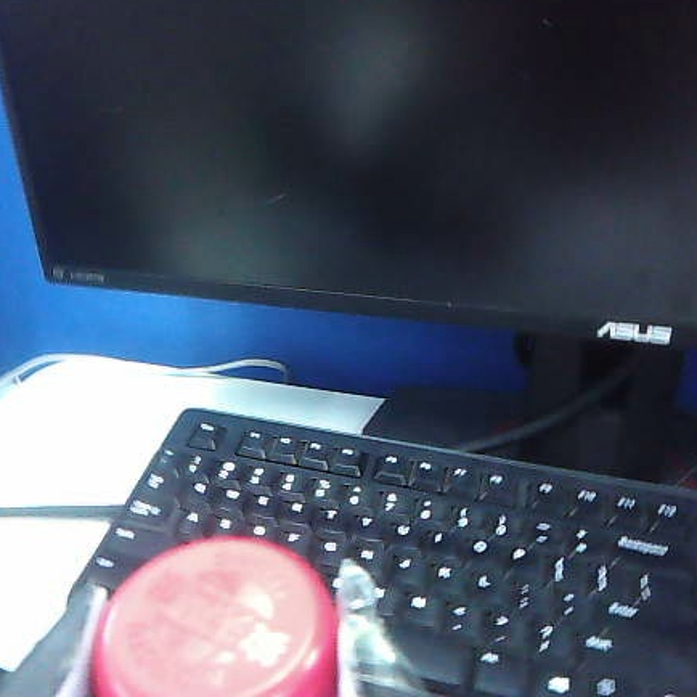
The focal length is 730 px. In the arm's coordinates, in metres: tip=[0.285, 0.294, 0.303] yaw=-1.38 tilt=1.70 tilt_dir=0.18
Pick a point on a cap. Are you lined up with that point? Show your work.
Cap: pixel (217, 622)
Where the gripper would land if it went straight down: (220, 593)
Error right in the image ≈ 0.001 m
Error up in the image ≈ -0.006 m
Image right, in the arm's axes = (cos(yaw), sin(yaw)) = (cos(-1.38), sin(-1.38)) = (0.190, -0.982)
Image up, in the arm's axes = (-sin(yaw), cos(yaw)) = (0.982, 0.190)
Move = error right * image right + error up * image up = 0.001 * (0.190, -0.982) + (-0.006) * (0.982, 0.190) = (-0.006, -0.002) m
New position = tip + move = (0.285, 0.294) + (-0.006, -0.002) = (0.279, 0.292) m
Distance to move = sqrt((-0.006)^2 + (-0.002)^2) = 0.006 m
Lined up (within 0.02 m)? 0.006 < 0.02, so yes
